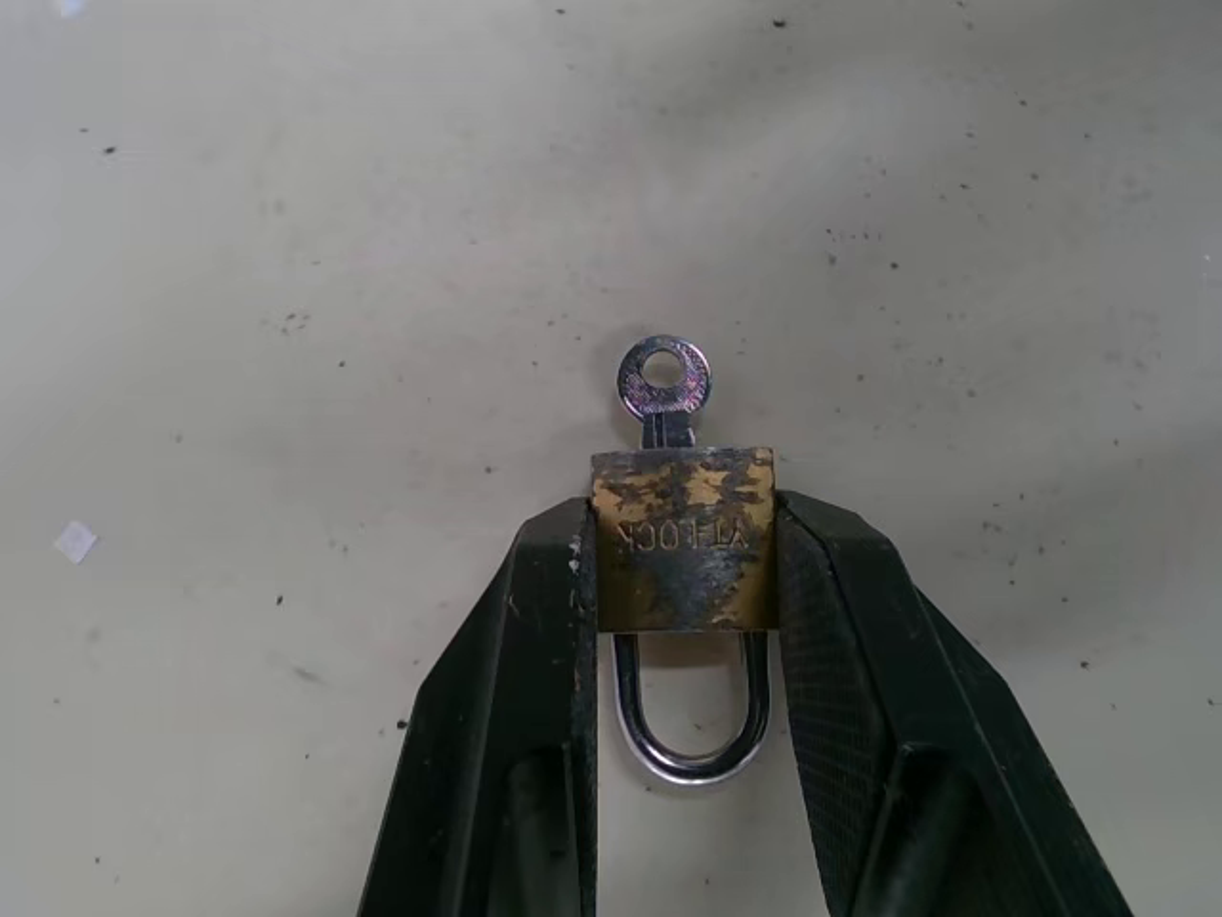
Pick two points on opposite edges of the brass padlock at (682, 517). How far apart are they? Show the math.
True size: about 2.2 cm
Endpoints: (682, 447), (684, 629)
Apparent size = sqrt((684 - 682)^2 + (629 - 447)^2) = 182 px
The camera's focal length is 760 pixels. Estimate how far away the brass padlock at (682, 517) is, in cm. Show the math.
Distance from the camera = focal length * true size / apparent size = 760 * 2.2 / 182 = 9.2 cm
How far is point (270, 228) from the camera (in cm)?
11.9
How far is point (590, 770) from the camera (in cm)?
7.0
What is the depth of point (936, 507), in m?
0.105
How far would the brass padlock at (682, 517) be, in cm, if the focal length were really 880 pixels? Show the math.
Distance from the camera = focal length * true size / apparent size = 880 * 2.2 / 182 = 10.6 cm
